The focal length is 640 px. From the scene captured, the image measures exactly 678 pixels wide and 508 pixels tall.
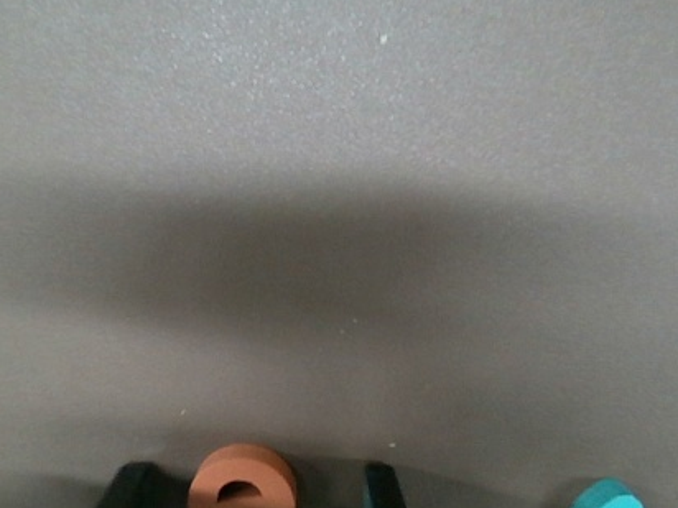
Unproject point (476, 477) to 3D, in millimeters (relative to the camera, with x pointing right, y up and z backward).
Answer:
(33, -53, -154)

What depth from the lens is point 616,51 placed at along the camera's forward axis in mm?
139

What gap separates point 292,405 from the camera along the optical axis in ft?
0.49

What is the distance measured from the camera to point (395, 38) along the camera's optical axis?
0.14 metres

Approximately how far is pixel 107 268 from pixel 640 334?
0.402 feet

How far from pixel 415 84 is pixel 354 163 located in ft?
0.07

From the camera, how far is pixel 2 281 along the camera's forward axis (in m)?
0.14

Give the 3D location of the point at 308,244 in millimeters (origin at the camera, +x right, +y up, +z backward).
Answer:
(-7, 2, -143)

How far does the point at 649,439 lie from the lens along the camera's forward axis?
15.5cm

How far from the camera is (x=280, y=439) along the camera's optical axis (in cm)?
15.0

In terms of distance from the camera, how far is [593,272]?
5.79 inches

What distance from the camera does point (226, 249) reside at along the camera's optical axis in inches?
5.58

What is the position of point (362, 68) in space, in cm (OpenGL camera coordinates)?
(0.5, 4.0, -13.7)

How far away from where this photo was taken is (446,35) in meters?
0.14

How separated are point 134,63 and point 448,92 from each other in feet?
0.22

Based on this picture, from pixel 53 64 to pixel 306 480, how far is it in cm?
11.1

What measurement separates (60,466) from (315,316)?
72 millimetres

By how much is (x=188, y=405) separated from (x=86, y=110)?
0.232 ft
